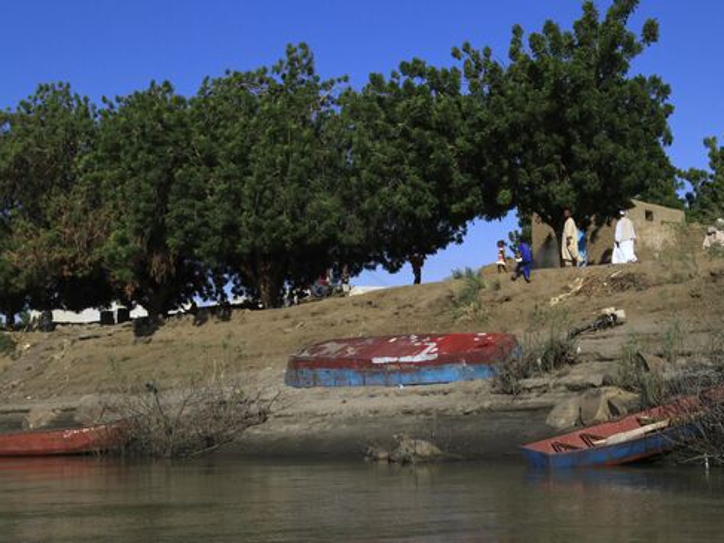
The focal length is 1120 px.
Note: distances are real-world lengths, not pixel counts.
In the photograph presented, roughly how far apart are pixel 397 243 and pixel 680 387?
72.6ft

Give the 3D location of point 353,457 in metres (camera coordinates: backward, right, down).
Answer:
(-18.78, -0.15, 3.13)

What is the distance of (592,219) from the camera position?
32.8 metres

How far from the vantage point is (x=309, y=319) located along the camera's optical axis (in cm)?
2959

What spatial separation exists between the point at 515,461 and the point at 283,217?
16.0 meters

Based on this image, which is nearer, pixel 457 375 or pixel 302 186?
pixel 457 375

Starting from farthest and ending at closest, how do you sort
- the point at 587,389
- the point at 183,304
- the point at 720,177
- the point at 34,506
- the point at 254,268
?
1. the point at 720,177
2. the point at 183,304
3. the point at 254,268
4. the point at 587,389
5. the point at 34,506

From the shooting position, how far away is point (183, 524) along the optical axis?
38.5ft

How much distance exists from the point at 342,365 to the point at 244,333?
27.8 feet

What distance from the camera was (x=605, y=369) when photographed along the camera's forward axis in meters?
19.1

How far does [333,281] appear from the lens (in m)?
39.7

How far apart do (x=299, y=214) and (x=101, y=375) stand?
7.50 m

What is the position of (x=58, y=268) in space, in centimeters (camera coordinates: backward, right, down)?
(-3680, -1005, -10)

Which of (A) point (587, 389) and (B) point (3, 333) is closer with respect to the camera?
(A) point (587, 389)

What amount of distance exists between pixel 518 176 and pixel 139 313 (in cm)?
3626

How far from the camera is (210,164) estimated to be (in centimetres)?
3313

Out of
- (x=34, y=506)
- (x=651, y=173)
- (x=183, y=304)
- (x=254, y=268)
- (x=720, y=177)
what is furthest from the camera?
(x=720, y=177)

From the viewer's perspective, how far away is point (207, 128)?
1318 inches

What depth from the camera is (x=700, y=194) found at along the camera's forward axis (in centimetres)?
5199

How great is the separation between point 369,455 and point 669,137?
18.5 metres

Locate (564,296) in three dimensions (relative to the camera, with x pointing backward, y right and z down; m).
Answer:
(-25.96, 4.68, 0.59)

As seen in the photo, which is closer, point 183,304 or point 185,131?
point 185,131

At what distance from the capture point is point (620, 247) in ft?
95.0
